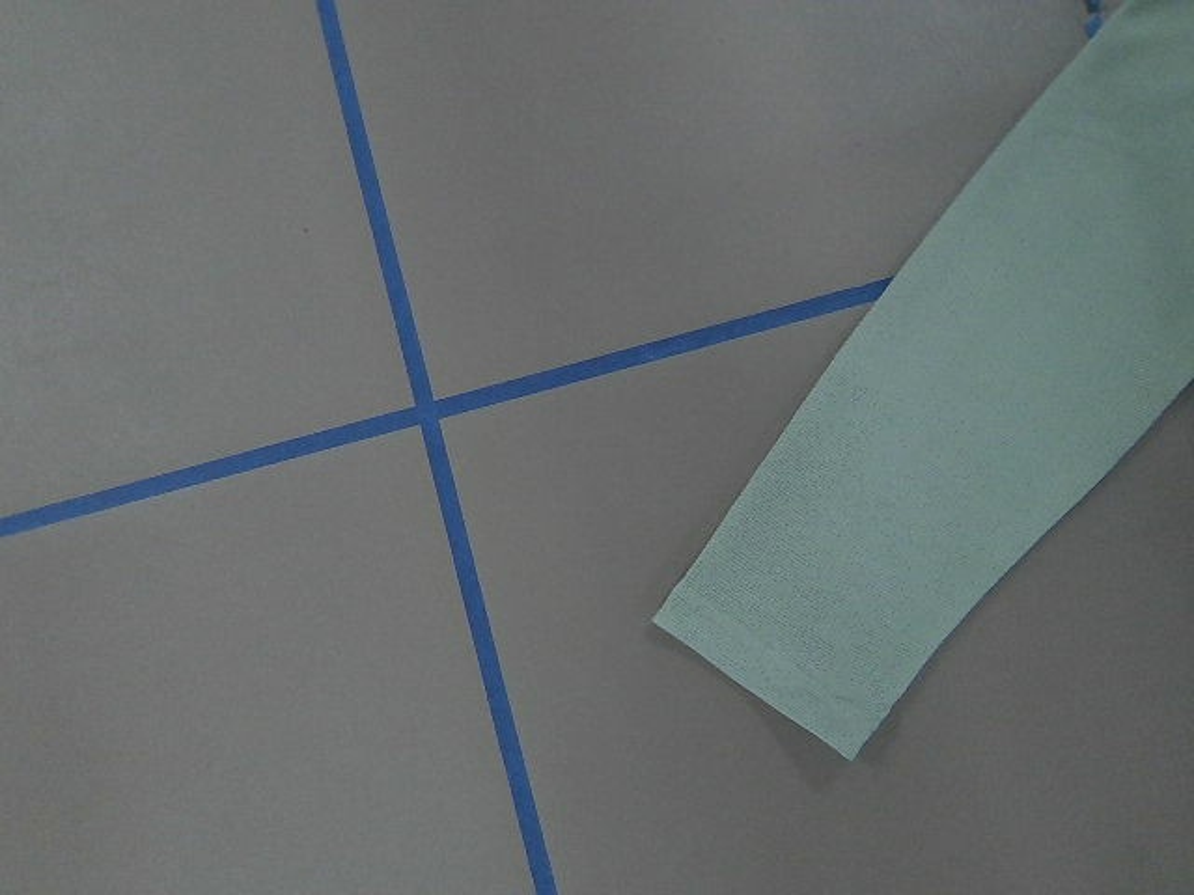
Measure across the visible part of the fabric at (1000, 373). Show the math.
True span ≈ 14.2 cm
Edge pixels: (890, 286), (1113, 463)
Apparent span = √((1113 − 890)² + (463 − 286)²) = 285 px
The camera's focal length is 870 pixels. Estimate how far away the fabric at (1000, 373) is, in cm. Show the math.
Depth = focal length × true span / apparent span = 870 × 14.2 / 285 = 43.3 cm
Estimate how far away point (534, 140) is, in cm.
46.4
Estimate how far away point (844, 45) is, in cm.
46.5
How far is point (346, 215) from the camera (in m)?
0.462
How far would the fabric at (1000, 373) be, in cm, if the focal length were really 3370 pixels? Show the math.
Depth = focal length × true span / apparent span = 3370 × 14.2 / 285 = 167.9 cm
